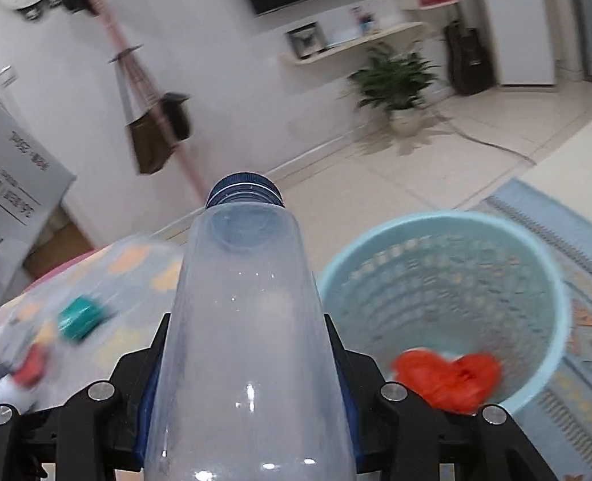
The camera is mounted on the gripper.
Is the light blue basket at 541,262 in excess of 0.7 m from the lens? No.
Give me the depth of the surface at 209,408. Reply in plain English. The camera is separated from the surface at 209,408 by 0.07 m.
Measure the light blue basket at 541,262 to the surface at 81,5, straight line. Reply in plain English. The 3D distance between the light blue basket at 541,262 and the surface at 81,5 comes to 1.67 m.
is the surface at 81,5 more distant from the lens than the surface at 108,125 No.
